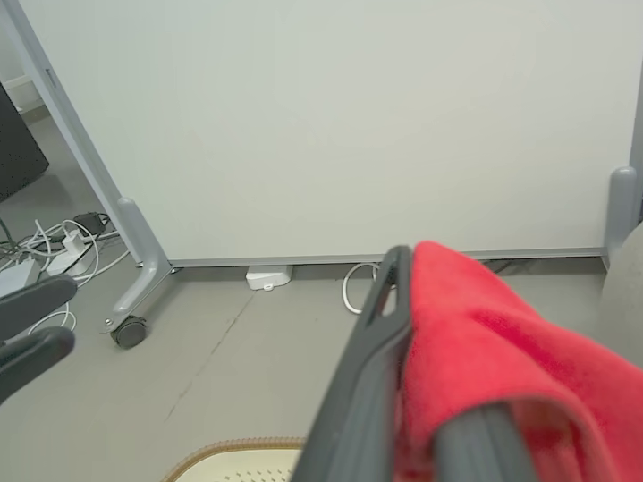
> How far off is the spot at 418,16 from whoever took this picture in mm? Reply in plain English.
591 millimeters from the camera.
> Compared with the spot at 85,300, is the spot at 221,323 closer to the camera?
yes
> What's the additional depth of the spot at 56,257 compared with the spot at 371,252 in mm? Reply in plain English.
Looks like 484 millimeters.
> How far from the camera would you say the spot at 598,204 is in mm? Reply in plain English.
The spot at 598,204 sits about 657 millimeters away.
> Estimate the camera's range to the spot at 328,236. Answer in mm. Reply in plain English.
About 881 millimeters from the camera.
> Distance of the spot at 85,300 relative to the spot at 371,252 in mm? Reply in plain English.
Straight line: 727 millimeters.
